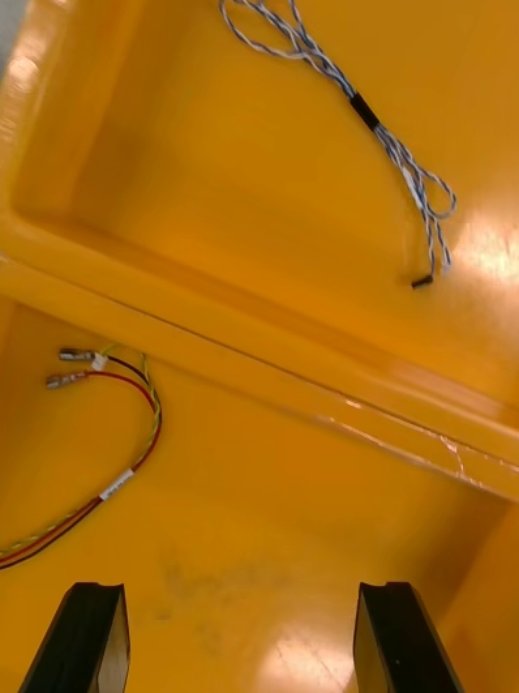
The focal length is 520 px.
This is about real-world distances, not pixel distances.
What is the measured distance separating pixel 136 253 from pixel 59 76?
82 mm

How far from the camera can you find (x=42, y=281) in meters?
0.199

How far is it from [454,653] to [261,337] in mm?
237

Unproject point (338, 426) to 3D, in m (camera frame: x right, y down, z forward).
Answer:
(0.034, 0.034, 0.223)

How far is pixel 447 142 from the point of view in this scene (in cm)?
26.5

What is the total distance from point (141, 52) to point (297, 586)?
0.303m

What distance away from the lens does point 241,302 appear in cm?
24.0

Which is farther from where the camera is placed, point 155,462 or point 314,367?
point 155,462

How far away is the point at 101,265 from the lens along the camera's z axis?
0.200 metres

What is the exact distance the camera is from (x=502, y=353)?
29.1 cm

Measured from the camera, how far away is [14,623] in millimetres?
295

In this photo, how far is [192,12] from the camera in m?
0.243

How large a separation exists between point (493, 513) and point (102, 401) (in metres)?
0.238

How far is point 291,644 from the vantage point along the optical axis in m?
0.315

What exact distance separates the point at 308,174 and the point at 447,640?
0.285 metres

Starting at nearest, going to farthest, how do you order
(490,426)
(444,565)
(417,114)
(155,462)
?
(490,426) < (417,114) < (155,462) < (444,565)

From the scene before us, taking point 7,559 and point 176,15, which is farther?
point 7,559

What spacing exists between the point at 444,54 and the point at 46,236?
0.211 m

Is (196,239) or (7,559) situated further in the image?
(7,559)

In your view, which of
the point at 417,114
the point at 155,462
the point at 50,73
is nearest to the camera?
the point at 50,73

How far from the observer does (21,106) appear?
18.6 cm

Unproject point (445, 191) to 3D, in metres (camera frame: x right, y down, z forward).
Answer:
(0.096, -0.080, 0.269)

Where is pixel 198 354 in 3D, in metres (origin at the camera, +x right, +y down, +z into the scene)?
(-0.025, 0.003, 0.211)
